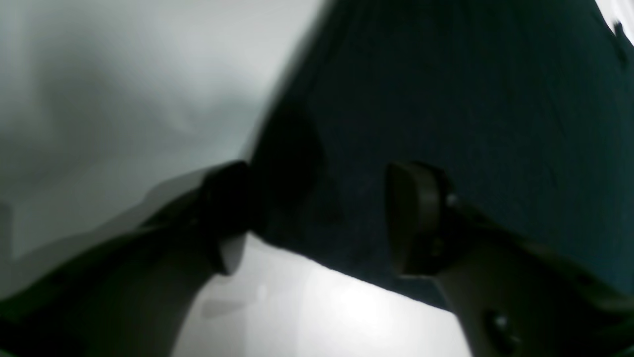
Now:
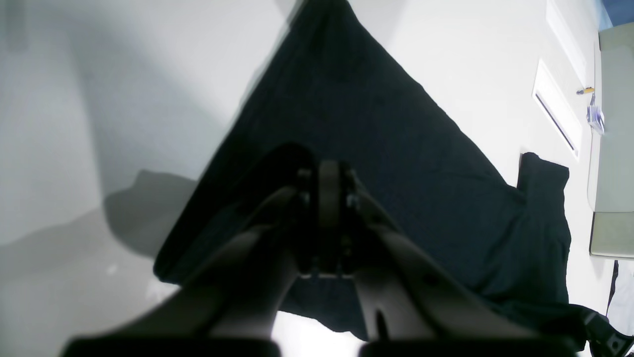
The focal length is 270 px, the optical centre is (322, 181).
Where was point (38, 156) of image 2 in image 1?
out of view
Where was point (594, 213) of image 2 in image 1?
out of view
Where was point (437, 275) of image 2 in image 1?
on the gripper
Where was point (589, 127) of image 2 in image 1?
out of view
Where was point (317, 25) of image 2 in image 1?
out of view
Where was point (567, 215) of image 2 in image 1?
out of view
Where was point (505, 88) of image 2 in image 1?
out of view
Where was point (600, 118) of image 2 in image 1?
out of view
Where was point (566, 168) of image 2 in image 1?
out of view
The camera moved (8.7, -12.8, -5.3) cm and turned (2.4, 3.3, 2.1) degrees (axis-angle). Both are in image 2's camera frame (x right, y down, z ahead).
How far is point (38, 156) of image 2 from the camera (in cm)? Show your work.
Same point in image 1: out of view, so can't triangulate
Depth ≈ 15.7 cm
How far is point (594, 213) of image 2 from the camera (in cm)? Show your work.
Same point in image 1: out of view, so can't triangulate
Depth ≈ 64.7 cm
